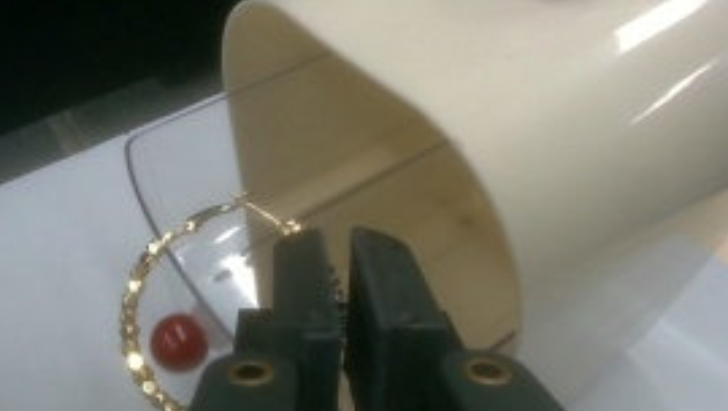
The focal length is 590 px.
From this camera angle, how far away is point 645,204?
0.488 feet

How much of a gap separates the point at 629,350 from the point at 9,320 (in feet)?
1.133

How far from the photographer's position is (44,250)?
34.9 centimetres

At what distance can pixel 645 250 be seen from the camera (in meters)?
0.169

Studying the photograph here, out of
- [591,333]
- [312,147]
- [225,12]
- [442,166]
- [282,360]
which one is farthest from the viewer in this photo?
[225,12]

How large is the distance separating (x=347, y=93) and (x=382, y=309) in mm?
169

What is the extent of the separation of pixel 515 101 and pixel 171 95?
1.385 m

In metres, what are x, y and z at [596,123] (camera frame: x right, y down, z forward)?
(0.049, -0.017, 0.135)

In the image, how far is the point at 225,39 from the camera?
18.1 cm

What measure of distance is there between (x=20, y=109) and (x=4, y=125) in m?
0.054

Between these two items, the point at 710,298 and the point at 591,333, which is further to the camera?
the point at 710,298

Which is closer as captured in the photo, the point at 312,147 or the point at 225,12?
the point at 312,147

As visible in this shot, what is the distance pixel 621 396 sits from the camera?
310mm

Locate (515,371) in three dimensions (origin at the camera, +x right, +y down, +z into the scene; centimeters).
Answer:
(1.8, 2.0, 7.4)

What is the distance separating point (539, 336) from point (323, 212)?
0.431 feet

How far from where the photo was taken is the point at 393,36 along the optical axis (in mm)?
138

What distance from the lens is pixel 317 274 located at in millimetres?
91

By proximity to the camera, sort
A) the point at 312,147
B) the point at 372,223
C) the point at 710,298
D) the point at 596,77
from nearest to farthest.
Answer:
the point at 596,77 → the point at 312,147 → the point at 372,223 → the point at 710,298

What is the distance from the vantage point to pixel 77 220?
369 mm

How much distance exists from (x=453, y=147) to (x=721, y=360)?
28.4cm

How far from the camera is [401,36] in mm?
138

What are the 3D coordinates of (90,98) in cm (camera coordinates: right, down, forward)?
(-64.7, -25.5, 133.0)

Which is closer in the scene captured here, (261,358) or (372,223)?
(261,358)
